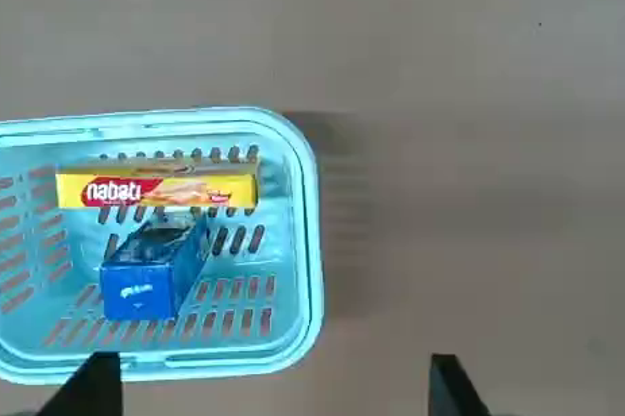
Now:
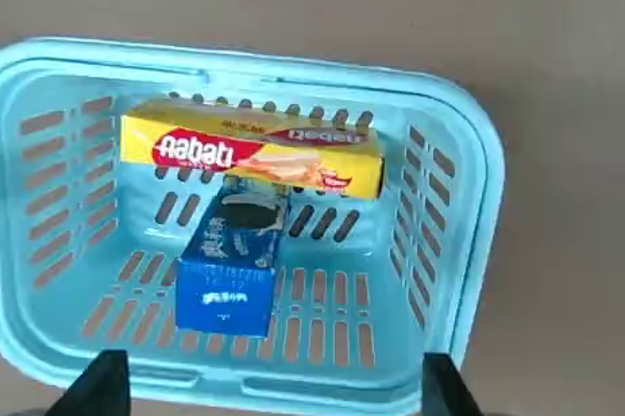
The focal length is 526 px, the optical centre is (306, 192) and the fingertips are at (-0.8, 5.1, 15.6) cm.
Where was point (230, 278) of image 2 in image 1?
[138, 275]
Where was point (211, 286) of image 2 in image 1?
[126, 283]
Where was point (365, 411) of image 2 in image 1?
[259, 364]
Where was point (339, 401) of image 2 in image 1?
[239, 360]
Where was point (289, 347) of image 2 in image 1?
[205, 330]
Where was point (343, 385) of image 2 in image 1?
[244, 349]
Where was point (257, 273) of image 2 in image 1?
[157, 267]
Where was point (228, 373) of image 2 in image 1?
[156, 355]
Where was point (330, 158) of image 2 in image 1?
[213, 181]
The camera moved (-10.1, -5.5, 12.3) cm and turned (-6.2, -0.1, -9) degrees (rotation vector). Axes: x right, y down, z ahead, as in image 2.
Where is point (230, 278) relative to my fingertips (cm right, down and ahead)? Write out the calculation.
Same point in image 1: (138, 275)
Lens distortion: small
With the camera's turn undone = (138, 275) rotated by (6.2, 0.1, 9) degrees = (134, 191)
Shift in x = 134 - 230 = -96 px
Pixels from centre = 134 - 306 = -172 px
Depth = (focal length * move right - pixels from centre * move ahead) / shift = (526 * (-10.1) - (-172) * 12.3) / (-96) = (-5312.6 - (-2115.6)) / (-96) = -3197 / (-96) = 33.3 cm
Right of the camera = (x - centre x) * depth / focal length = (230 - 306) * 33.3 / 526 = -4.8 cm
Down from the camera = (y - centre y) * depth / focal length = (278 - 192) * 33.3 / 526 = 5.4 cm
From the fingertips = (right, down, depth) - fingertips = (-4.8, 5.4, 33.3) - (-0.8, 5.1, 15.6) = (-4.0, 0.3, 17.7) cm
Between the fingers? no
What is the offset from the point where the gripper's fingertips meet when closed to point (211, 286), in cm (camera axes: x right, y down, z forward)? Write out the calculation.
Same point in image 1: (126, 283)
Lens distortion: small
With the camera's turn undone = (126, 283) rotated by (6.2, 0.1, 9) degrees = (121, 197)
Shift in x = 121 - 211 = -90 px
Pixels from centre = 121 - 306 = -185 px
Depth = (focal length * move right - pixels from centre * move ahead) / shift = (526 * (-10.1) - (-185) * 12.3) / (-90) = (-5312.6 - (-2275.5)) / (-90) = -3037.1 / (-90) = 33.7 cm
Right of the camera = (x - centre x) * depth / focal length = (211 - 306) * 33.7 / 526 = -6.1 cm
Down from the camera = (y - centre y) * depth / focal length = (286 - 192) * 33.7 / 526 = 6.0 cm
From the fingertips = (right, down, depth) - fingertips = (-6.1, 6.0, 33.7) - (-0.8, 5.1, 15.6) = (-5.3, 0.9, 18.1) cm
Between the fingers? no
